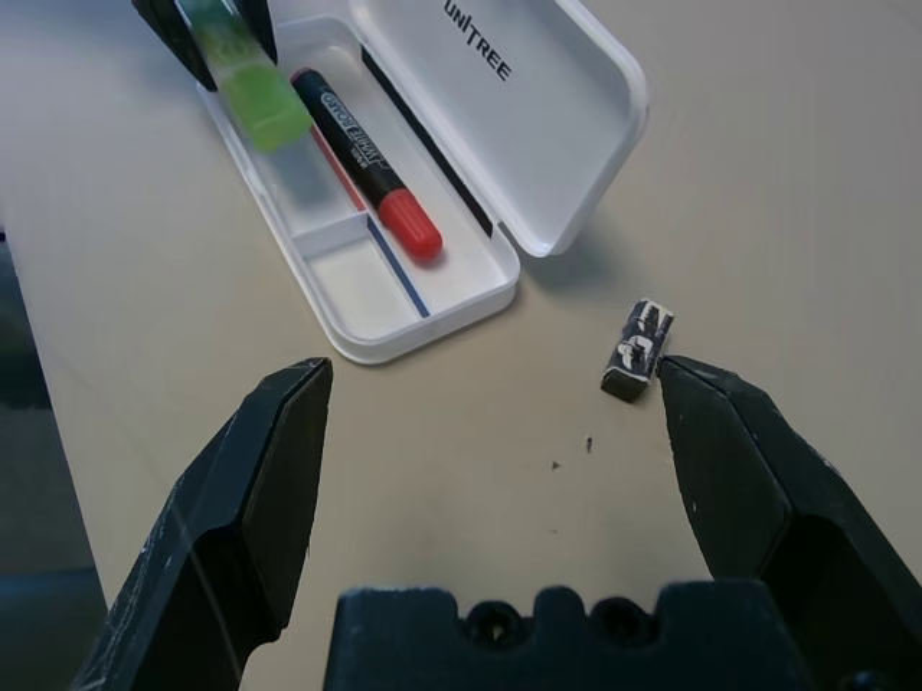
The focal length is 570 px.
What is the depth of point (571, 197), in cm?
21.6
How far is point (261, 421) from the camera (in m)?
0.093
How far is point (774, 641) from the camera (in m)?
0.056
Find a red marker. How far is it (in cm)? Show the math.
Position in the image: (401, 215)
Endpoints: (351, 176), (382, 154)
Apparent size = sqrt((382 - 351)**2 + (176 - 154)**2) = 38 px
Actual size ~ 1.7 cm
Depth = focal length * actual size / apparent size = 570 * 1.7 / 38 = 25.5 cm
